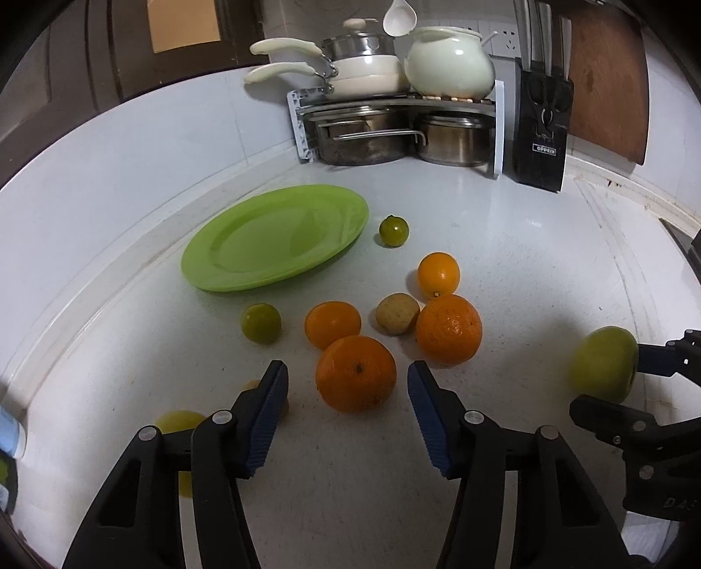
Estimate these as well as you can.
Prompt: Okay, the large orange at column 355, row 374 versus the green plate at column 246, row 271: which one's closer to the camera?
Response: large orange

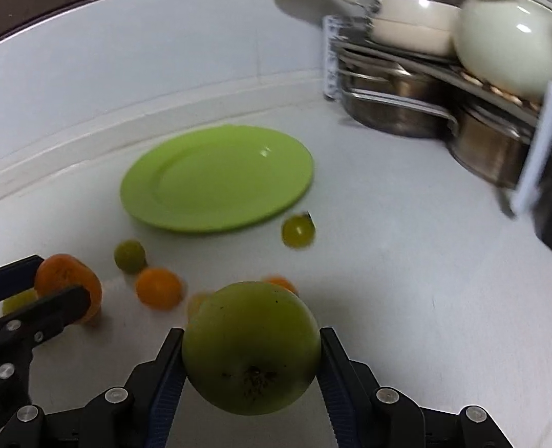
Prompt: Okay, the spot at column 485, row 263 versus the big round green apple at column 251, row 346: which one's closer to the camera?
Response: big round green apple at column 251, row 346

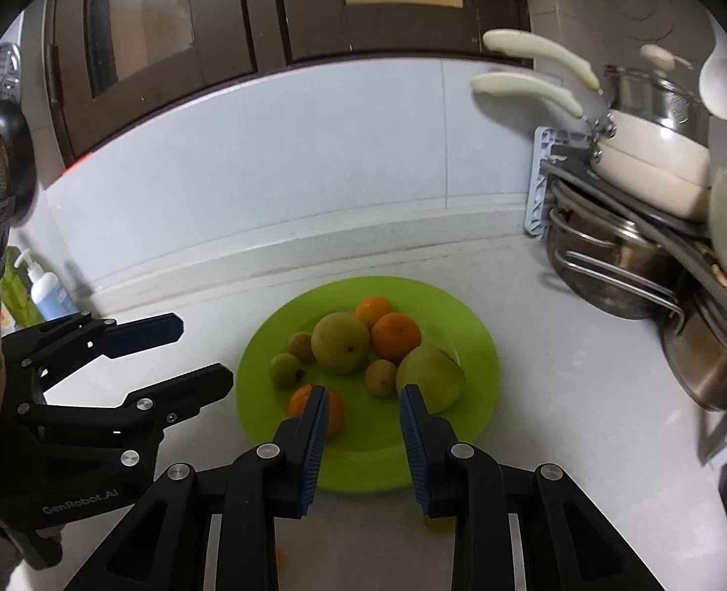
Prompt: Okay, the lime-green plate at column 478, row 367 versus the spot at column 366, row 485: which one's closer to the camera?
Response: spot at column 366, row 485

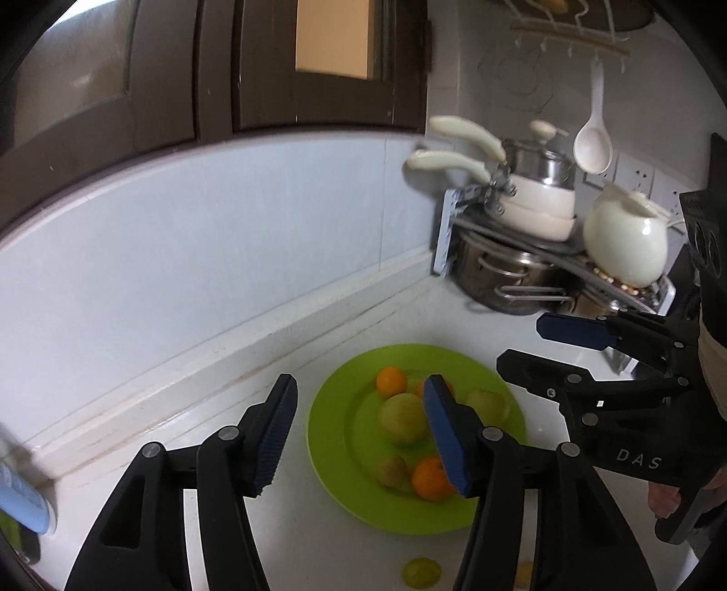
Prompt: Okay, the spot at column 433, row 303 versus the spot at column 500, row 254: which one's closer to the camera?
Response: spot at column 500, row 254

